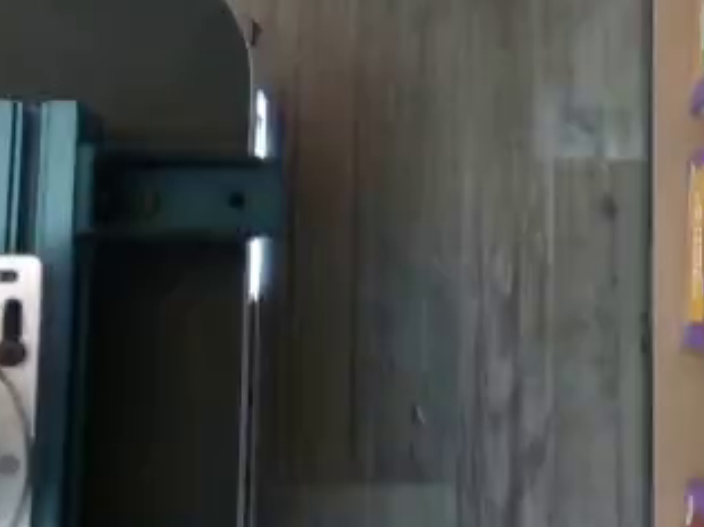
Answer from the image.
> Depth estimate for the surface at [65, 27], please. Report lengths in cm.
70.3 centimetres
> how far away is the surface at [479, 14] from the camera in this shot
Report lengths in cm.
104.2 centimetres
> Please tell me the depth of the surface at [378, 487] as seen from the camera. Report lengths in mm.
1015 millimetres
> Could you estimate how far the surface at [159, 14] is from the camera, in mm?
703 millimetres
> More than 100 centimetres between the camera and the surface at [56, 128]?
no
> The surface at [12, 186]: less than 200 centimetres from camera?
yes
